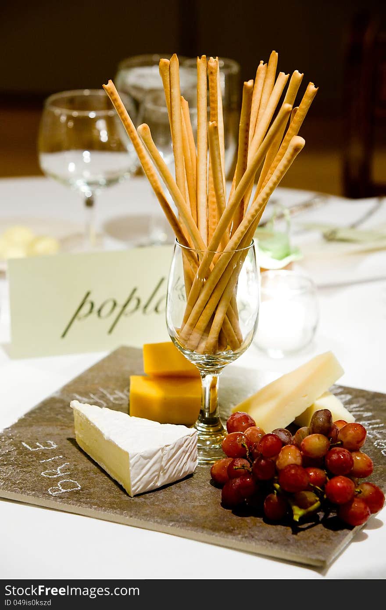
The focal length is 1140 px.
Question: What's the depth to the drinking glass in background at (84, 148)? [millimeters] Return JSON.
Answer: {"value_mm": 1204}

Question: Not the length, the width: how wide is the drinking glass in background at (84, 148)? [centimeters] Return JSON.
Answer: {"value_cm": 9.6}

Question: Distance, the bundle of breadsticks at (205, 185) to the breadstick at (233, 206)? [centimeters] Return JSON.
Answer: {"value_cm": 5.2}

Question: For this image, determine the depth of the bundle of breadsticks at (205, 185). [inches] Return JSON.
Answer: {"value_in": 32.3}

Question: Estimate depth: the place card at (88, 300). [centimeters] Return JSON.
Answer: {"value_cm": 106.5}

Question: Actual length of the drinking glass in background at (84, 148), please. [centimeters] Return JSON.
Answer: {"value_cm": 16.6}

